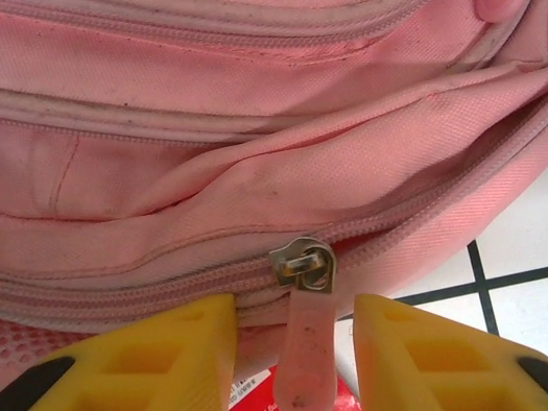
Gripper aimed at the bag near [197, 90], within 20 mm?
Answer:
no
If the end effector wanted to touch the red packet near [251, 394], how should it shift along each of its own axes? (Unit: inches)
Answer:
left: 0.6 in, down: 2.6 in and forward: 1.0 in
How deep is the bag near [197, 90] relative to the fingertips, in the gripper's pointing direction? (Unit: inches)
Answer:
1.6 in
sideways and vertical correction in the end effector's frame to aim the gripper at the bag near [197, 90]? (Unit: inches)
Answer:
left: 1.0 in and up: 1.6 in
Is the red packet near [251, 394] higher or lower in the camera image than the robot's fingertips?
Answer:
lower
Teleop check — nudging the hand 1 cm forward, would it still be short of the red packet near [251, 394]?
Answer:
yes
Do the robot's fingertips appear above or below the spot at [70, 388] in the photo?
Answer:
above
